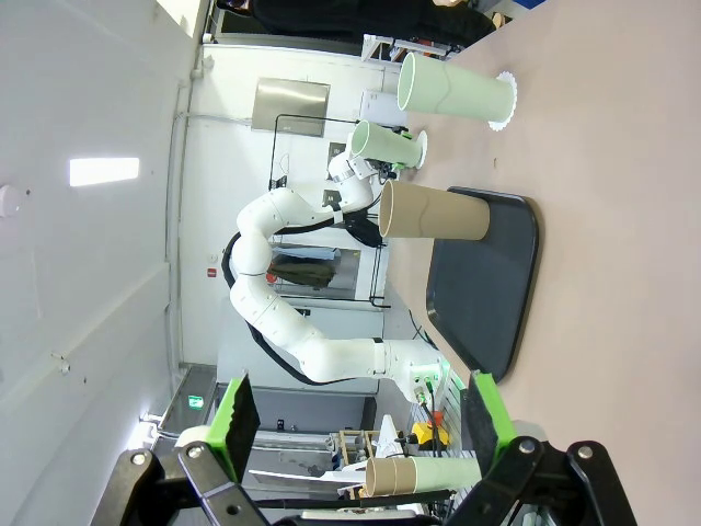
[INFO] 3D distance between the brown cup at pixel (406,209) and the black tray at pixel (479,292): 176 millimetres
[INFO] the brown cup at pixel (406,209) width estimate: 71 millimetres
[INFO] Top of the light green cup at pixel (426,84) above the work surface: 159 millimetres
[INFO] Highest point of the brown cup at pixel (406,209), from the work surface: 159 millimetres
